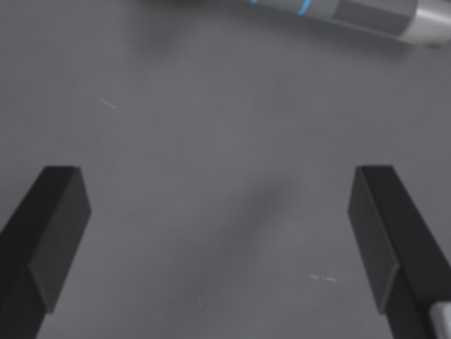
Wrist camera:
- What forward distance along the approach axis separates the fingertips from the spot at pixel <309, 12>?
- 1.9 centimetres
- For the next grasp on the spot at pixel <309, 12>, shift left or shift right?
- Right
